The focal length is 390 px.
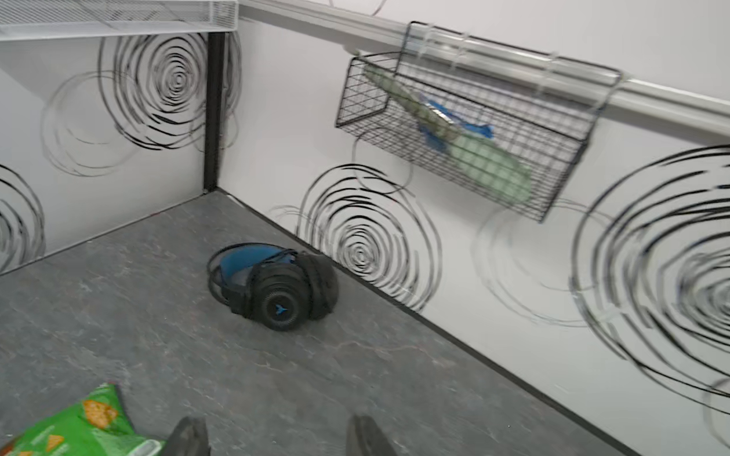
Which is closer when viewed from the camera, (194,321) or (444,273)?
(194,321)

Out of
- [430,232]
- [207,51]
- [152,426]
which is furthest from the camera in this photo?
[207,51]

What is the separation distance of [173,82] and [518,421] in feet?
2.71

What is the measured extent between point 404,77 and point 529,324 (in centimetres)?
41.7

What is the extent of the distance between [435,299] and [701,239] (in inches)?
13.88

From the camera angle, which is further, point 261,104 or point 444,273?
point 261,104

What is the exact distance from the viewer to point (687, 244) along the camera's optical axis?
57.4cm

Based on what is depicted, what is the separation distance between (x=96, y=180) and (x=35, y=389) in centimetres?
39.9

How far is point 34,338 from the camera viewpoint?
46.2 centimetres

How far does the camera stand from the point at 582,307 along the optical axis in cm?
65.6

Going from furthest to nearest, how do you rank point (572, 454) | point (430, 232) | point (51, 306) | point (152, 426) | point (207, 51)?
point (207, 51), point (430, 232), point (572, 454), point (51, 306), point (152, 426)

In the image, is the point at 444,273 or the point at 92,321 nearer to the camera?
the point at 92,321

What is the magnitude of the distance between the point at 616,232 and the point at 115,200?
859 mm

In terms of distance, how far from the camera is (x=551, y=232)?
64.2 centimetres

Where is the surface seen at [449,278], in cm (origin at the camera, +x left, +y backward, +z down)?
(-13.8, -74.4, 8.4)

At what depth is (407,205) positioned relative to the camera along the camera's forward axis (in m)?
0.74

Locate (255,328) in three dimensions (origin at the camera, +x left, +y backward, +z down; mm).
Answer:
(178, -605, 151)

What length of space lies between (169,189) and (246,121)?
0.24m

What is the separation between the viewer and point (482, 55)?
0.56 meters

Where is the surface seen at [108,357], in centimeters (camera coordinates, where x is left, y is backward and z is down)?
(35.7, -48.2, 17.1)

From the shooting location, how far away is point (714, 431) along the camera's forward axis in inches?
24.67

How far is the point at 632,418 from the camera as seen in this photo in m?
0.67

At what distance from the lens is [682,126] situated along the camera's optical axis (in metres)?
0.53
